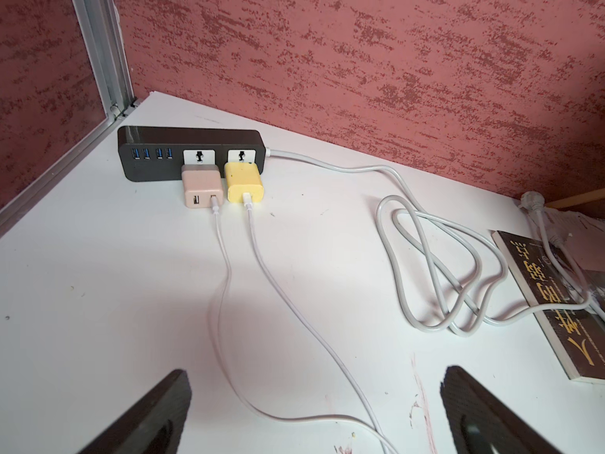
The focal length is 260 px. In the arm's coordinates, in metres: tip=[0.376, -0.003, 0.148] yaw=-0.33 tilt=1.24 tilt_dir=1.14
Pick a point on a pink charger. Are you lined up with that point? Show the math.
Pink charger: at (203, 187)
Going straight down, the gripper lands at: (263, 437)
Offset right in the image ~ -0.098 m
Offset up in the image ~ 0.202 m
Image right, in the arm's axes = (cos(yaw), sin(yaw)) = (cos(-0.33), sin(-0.33)) = (0.946, -0.324)
Image up, in the arm's axes = (-sin(yaw), cos(yaw)) = (0.324, 0.946)
Move = offset right * image right + offset up * image up = -0.098 * (0.946, -0.324) + 0.202 * (0.324, 0.946) = (-0.027, 0.223) m
Goal = tip + move = (0.376, -0.003) + (-0.027, 0.223) = (0.349, 0.220) m
Distance to move = sqrt((-0.027)**2 + 0.223**2) = 0.225 m
Lined up (within 0.02 m)? 0.225 >= 0.02, so no
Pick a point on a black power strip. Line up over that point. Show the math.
Black power strip: at (188, 149)
Going straight down, the gripper lands at: (263, 437)
Offset right in the image ~ -0.124 m
Offset up in the image ~ 0.239 m
Image right, in the arm's axes = (cos(yaw), sin(yaw)) = (cos(-0.33), sin(-0.33)) = (0.946, -0.324)
Image up, in the arm's axes = (-sin(yaw), cos(yaw)) = (0.324, 0.946)
Move = offset right * image right + offset up * image up = -0.124 * (0.946, -0.324) + 0.239 * (0.324, 0.946) = (-0.040, 0.266) m
Goal = tip + move = (0.376, -0.003) + (-0.040, 0.266) = (0.336, 0.263) m
Distance to move = sqrt((-0.040)**2 + 0.266**2) = 0.269 m
Already lined up (within 0.02 m)? 0.269 >= 0.02, so no
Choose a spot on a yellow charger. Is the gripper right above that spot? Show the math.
Yellow charger: at (244, 184)
Going straight down, the gripper lands at: (263, 437)
Offset right in the image ~ -0.056 m
Offset up in the image ~ 0.223 m
Image right, in the arm's axes = (cos(yaw), sin(yaw)) = (cos(-0.33), sin(-0.33)) = (0.946, -0.324)
Image up, in the arm's axes = (-sin(yaw), cos(yaw)) = (0.324, 0.946)
Move = offset right * image right + offset up * image up = -0.056 * (0.946, -0.324) + 0.223 * (0.324, 0.946) = (0.019, 0.229) m
Goal = tip + move = (0.376, -0.003) + (0.019, 0.229) = (0.395, 0.226) m
Distance to move = sqrt(0.019**2 + 0.229**2) = 0.230 m
Lined up (within 0.02 m)? 0.230 >= 0.02, so no
